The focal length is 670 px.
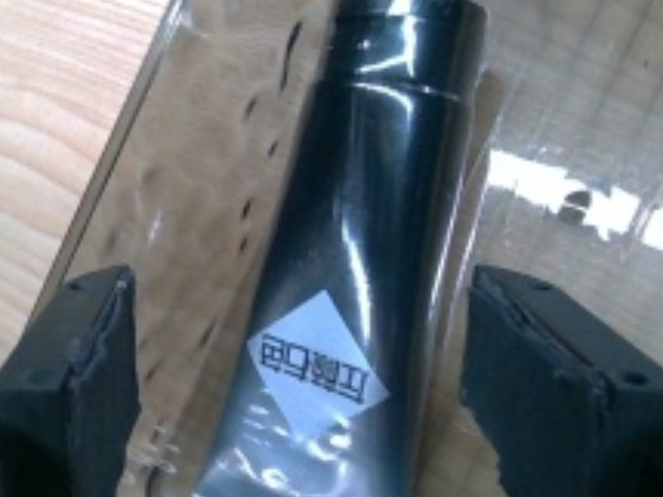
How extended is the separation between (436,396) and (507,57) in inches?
3.55

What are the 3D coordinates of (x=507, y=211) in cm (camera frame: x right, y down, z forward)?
(4.4, -0.9, 17.8)

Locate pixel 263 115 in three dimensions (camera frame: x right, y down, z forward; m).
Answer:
(-0.018, -0.035, 0.176)

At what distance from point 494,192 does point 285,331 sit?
65 mm

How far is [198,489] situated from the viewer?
179 millimetres

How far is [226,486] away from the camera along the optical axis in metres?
0.173

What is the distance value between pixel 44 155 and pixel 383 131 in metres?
0.136

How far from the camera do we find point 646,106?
17.2cm

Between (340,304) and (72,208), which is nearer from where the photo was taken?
(340,304)

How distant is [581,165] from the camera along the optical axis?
6.88 inches

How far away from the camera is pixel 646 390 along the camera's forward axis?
0.071 meters

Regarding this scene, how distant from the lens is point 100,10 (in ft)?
0.757

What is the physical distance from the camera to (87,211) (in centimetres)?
13.0

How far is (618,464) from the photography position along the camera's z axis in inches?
2.86

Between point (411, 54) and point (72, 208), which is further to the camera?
point (72, 208)

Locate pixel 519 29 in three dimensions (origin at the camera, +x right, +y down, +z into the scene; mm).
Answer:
(48, -57, 184)

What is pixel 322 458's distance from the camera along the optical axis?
6.43 inches

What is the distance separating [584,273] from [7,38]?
8.48 inches

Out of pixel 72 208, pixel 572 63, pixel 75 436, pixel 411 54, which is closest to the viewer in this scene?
pixel 75 436

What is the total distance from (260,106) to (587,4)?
86 millimetres

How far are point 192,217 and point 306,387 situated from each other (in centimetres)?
5.0

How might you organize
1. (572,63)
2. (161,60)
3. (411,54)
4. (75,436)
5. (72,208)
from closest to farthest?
(75,436)
(161,60)
(411,54)
(572,63)
(72,208)

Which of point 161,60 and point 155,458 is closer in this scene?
point 161,60
